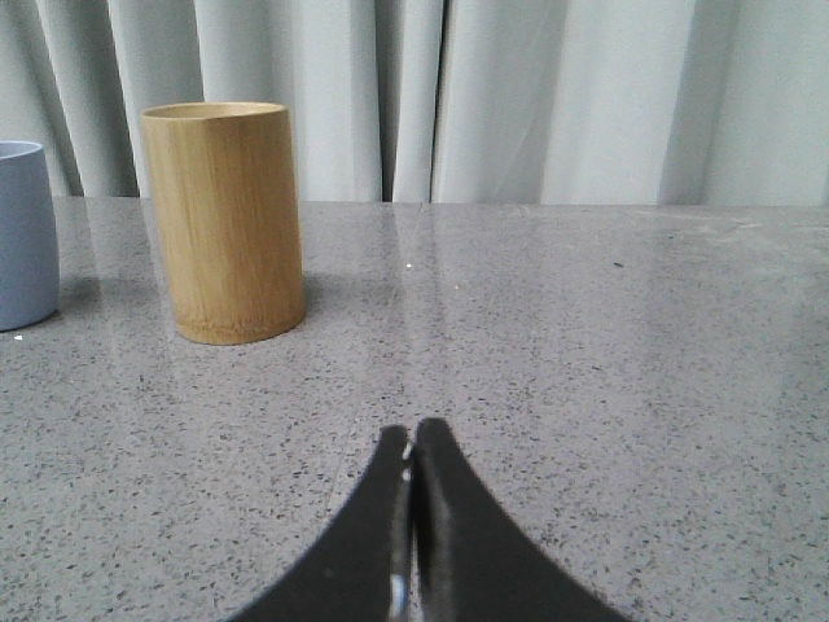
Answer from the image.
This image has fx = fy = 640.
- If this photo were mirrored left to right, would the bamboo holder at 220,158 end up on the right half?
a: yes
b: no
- a
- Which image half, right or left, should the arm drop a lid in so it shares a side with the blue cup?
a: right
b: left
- b
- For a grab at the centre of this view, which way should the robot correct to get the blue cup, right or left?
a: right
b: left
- b
